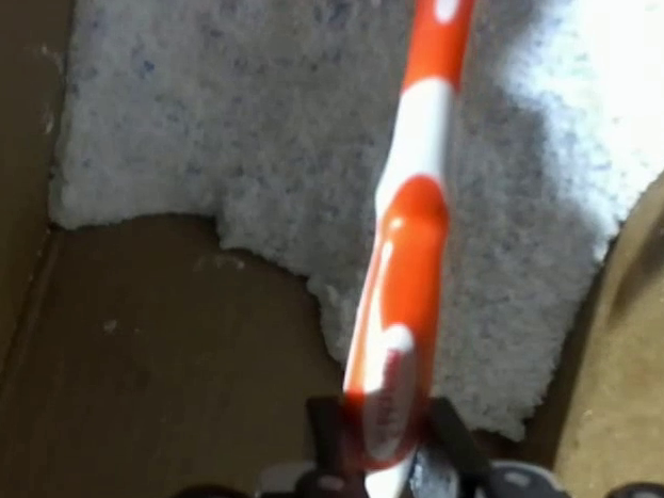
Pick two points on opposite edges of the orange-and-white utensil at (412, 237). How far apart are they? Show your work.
Real size ≈ 1.3 cm
Edges: (375, 233), (445, 242)
Size in the image = √((445 - 375)² + (242 - 233)²) = 71 px
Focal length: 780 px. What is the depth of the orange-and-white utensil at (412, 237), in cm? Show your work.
Distance from the camera = focal length · real size / size in the image = 780 · 1.3 / 71 = 14.3 cm
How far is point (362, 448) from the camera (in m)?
0.148
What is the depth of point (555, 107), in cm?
20.9
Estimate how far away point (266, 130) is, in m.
0.225
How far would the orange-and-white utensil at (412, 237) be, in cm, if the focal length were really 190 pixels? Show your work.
Distance from the camera = focal length · real size / size in the image = 190 · 1.3 / 71 = 3.5 cm
